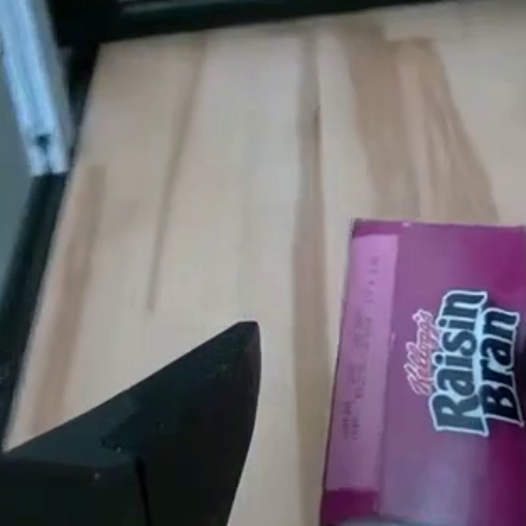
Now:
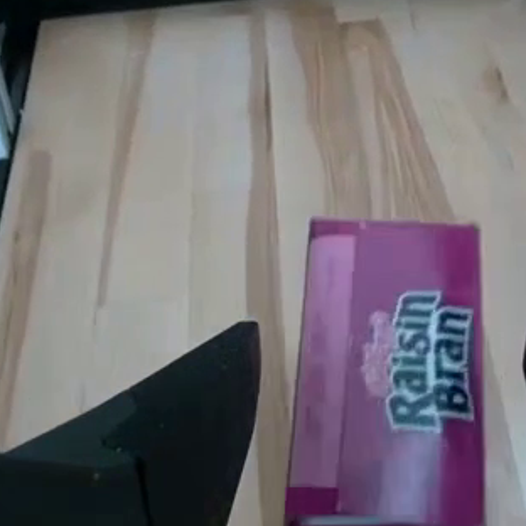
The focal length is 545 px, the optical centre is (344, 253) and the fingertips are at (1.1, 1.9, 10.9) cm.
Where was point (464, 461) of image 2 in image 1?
[513, 468]
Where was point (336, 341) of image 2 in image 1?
[377, 338]
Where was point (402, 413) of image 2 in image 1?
[446, 414]
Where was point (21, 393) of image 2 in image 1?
[68, 399]
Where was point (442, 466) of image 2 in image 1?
[489, 472]
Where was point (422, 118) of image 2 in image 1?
[472, 132]
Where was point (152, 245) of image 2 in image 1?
[201, 254]
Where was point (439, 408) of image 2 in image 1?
[486, 411]
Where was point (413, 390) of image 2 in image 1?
[458, 390]
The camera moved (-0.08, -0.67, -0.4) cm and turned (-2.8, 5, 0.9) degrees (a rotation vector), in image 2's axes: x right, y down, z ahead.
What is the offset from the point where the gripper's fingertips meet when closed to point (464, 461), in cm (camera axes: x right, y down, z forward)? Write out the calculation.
Same point in image 1: (513, 468)
Lens distortion: small
Without the rotation = (513, 468) rotated by (2.8, -5, -0.9) degrees = (463, 431)
Shift in y = 431 - 461 = -30 px
Pixels from centre = 431 - 253 = 178 px
Depth = (focal length * move down - pixels from centre * move ahead) / shift = (545 * (-0.67) - 178 * (-0.4)) / (-30) = (-365.15 - (-71.2)) / (-30) = -293.95 / (-30) = 9.8 cm
Right of the camera = (x - centre x) * depth / focal length = (464 - 344) * 9.8 / 545 = 2.2 cm
Down from the camera = (y - centre y) * depth / focal length = (461 - 253) * 9.8 / 545 = 3.7 cm
Offset = (right, down, depth) - fingertips = (2.2, 3.7, 9.8) - (1.1, 1.9, 10.9) = (1.1, 1.8, -1.1) cm
Would closing now pinch that exact spot? maybe
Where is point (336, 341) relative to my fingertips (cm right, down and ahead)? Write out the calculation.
Same point in image 1: (377, 338)
Lens distortion: small
Without the rotation = (377, 338) rotated by (2.8, -5, -0.9) degrees = (330, 311)
Shift in y = 311 - 341 = -30 px
Pixels from centre = 311 - 253 = 58 px
Depth = (focal length * move down - pixels from centre * move ahead) / shift = (545 * (-0.67) - 58 * (-0.4)) / (-30) = (-365.15 - (-23.2)) / (-30) = -341.95 / (-30) = 11.4 cm
Right of the camera = (x - centre x) * depth / focal length = (336 - 344) * 11.4 / 545 = -0.2 cm
Down from the camera = (y - centre y) * depth / focal length = (341 - 253) * 11.4 / 545 = 1.8 cm
Offset = (right, down, depth) - fingertips = (-0.2, 1.8, 11.4) - (1.1, 1.9, 10.9) = (-1.3, -0.1, 0.5) cm
Would closing now pinch that exact spot? yes
